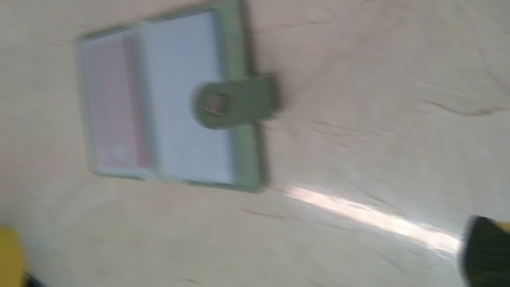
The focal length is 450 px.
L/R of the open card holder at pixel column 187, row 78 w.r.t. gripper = left
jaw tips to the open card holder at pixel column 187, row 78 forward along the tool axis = 6.6in
